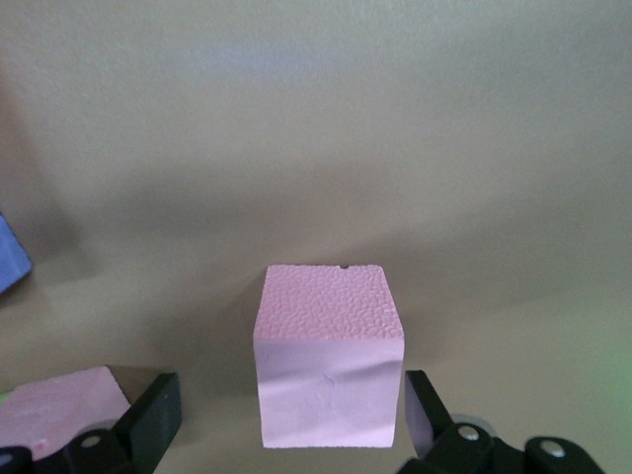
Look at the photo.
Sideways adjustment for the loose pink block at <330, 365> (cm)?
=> 1.5cm to the right to line up with the loose pink block at <330, 365>.
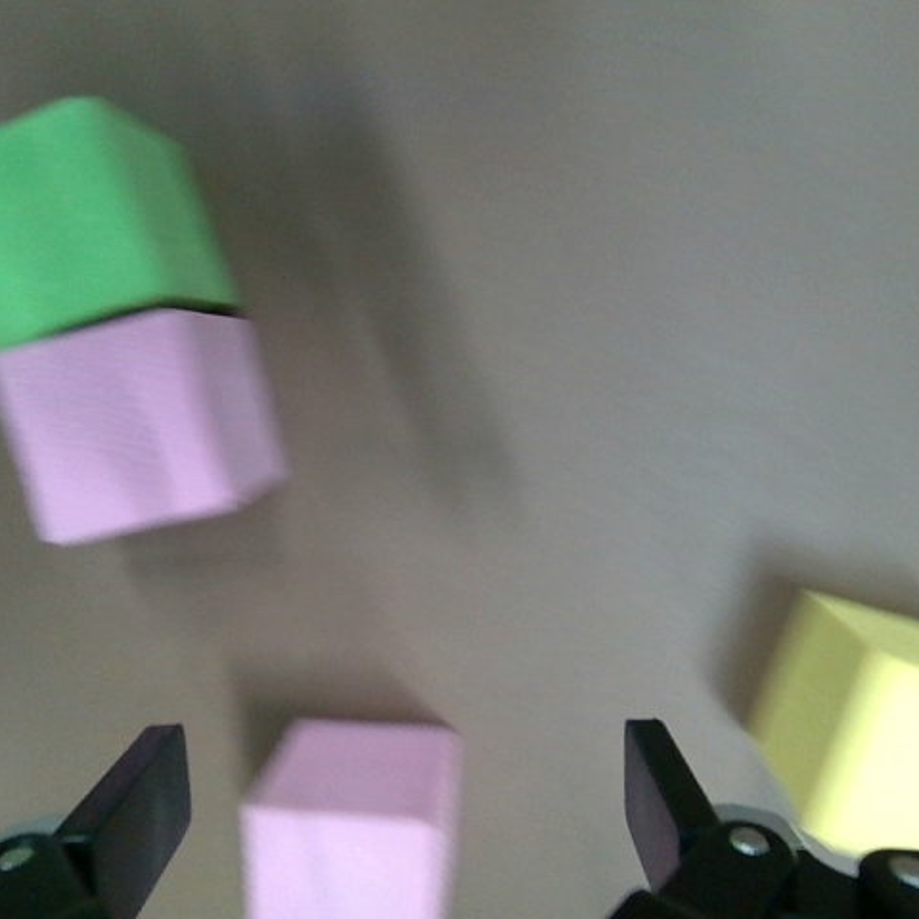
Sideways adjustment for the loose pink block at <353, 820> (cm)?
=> 2.2cm to the left to line up with the loose pink block at <353, 820>.
